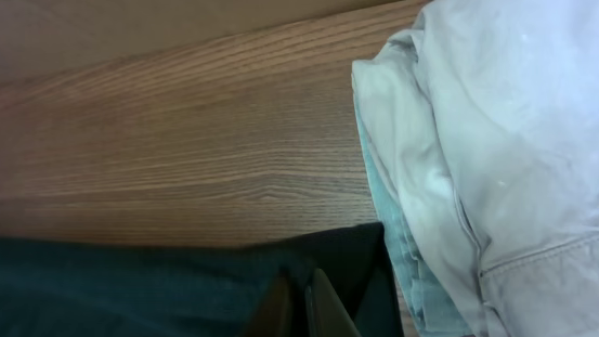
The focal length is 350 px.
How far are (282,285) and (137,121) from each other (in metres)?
0.359

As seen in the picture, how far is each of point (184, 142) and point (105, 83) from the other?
149 mm

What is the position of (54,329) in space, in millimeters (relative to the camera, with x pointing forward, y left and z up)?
(353, 245, -162)

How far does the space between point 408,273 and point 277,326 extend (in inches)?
7.96

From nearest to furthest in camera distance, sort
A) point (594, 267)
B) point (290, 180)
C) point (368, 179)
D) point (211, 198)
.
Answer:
point (594, 267) → point (368, 179) → point (290, 180) → point (211, 198)

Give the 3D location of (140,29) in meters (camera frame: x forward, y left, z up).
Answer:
(0.350, 0.161, 0.141)

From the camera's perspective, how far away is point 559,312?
0.143 meters

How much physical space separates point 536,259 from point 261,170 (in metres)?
0.218

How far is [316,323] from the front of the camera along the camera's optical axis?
0.064m

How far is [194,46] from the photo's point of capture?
1.249ft

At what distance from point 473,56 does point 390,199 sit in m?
0.115

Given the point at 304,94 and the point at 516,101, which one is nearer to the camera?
the point at 516,101

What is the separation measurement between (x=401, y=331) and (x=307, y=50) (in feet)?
0.821

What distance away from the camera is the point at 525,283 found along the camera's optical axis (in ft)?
0.499

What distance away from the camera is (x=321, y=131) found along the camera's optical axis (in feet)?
1.011

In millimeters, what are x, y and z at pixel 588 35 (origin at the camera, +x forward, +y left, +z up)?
(175, -147, 68)

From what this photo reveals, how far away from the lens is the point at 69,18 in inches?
12.93

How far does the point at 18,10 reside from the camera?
0.314 m

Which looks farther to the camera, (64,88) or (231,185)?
(64,88)

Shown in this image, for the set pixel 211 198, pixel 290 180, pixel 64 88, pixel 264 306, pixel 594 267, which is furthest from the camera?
pixel 64 88

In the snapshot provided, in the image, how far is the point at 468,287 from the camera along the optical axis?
0.180m

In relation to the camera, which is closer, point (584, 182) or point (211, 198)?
point (584, 182)

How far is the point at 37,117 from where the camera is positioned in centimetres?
44.4
